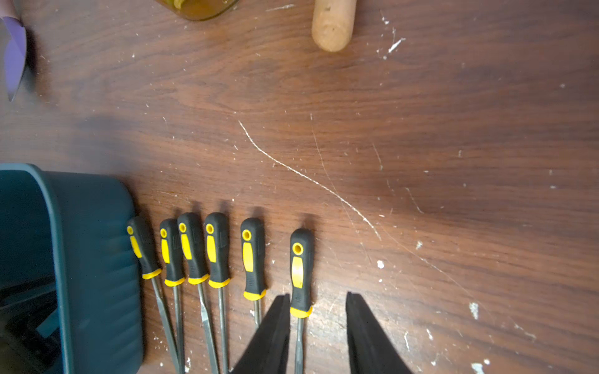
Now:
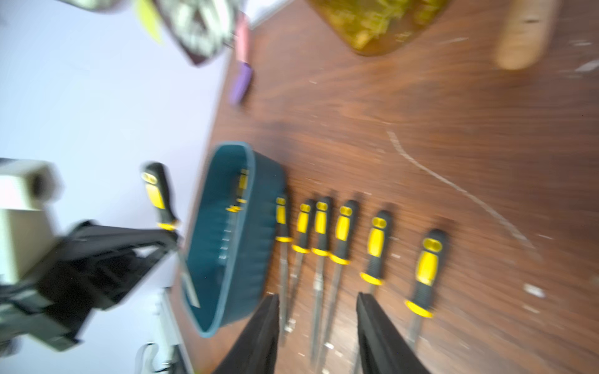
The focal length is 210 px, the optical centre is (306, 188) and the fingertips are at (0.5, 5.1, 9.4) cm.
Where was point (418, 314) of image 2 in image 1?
[299, 317]
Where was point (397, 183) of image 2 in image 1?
[259, 183]
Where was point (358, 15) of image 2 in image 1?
out of view
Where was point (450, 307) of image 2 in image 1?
[329, 297]
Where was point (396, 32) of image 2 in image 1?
out of view
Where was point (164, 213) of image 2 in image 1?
out of view
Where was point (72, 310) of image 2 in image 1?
out of view
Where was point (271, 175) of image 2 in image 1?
[101, 202]
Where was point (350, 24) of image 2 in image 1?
out of view
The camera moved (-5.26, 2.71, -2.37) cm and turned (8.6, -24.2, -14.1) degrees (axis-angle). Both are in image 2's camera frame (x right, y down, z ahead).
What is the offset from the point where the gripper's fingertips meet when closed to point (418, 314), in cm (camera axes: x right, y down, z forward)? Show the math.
In image 1: (299, 317)
Lens distortion: small
Corrected for the turn = (299, 317) rotated by (-8.6, 24.2, 14.1) degrees = (353, 378)
Shift in x = 353 − 418 = -65 px
Pixels from centre = 353 − 306 = 47 px
Depth = (focal length × move right − pixels from centre × move ahead) ÷ shift = (210 × (-5.26) − 47 × (-2.37)) ÷ (-65) = (-1104.6 − (-111.39)) ÷ (-65) = -993.21 ÷ (-65) = 15.3 cm
Right of the camera ≈ 8.2 cm
Down from the camera ≈ 8.6 cm
Offset = (right, down, depth) − fingertips = (8.2, 8.6, 15.3) − (0.5, 5.1, 9.4) = (7.7, 3.5, 5.9) cm
Between the fingers? no
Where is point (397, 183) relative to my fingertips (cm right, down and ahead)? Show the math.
In image 1: (259, 183)
Lens distortion: small
Corrected for the turn = (259, 183) rotated by (-8.6, 24.2, 14.1) degrees = (347, 214)
Shift in x = 347 − 397 = -50 px
Pixels from centre = 347 − 306 = 41 px
Depth = (focal length × move right − pixels from centre × move ahead) ÷ shift = (210 × (-5.26) − 41 × (-2.37)) ÷ (-50) = (-1104.6 − (-97.17)) ÷ (-50) = -1007.43 ÷ (-50) = 20.1 cm
Right of the camera = (x − centre x) × depth ÷ focal length = (397 − 306) × 20.1 ÷ 210 = 8.7 cm
Down from the camera = (y − centre y) × depth ÷ focal length = (183 − 188) × 20.1 ÷ 210 = -0.5 cm
Offset = (right, down, depth) − fingertips = (8.7, -0.5, 20.1) − (0.5, 5.1, 9.4) = (8.2, -5.6, 10.7) cm
Between the fingers? no
